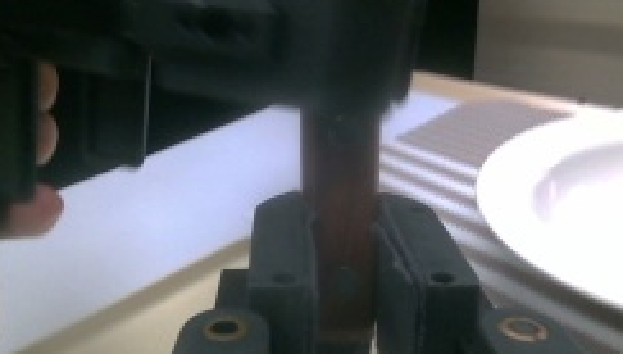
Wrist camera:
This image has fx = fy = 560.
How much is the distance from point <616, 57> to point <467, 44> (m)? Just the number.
0.40
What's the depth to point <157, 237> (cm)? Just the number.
38
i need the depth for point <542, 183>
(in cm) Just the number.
33
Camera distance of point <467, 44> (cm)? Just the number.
138
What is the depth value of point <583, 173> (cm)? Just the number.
35
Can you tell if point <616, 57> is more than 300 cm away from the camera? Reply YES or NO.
NO.
